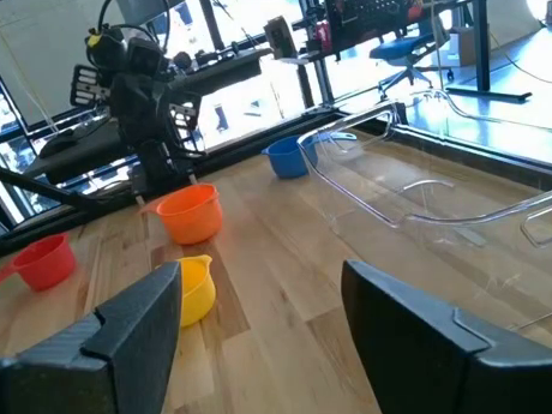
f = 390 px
how far till the fingertips are even with the yellow cup at pixel (199, 291)
221 mm.
how far till the fingertips are even with the orange cup at pixel (196, 215)
370 mm.
I'm trying to aim at the yellow cup at pixel (199, 291) — tell me the sideways and up/down shift.
Left by 39 mm, then down by 144 mm.
Is the gripper to the left of the orange cup at pixel (196, 215) in the image?
No.
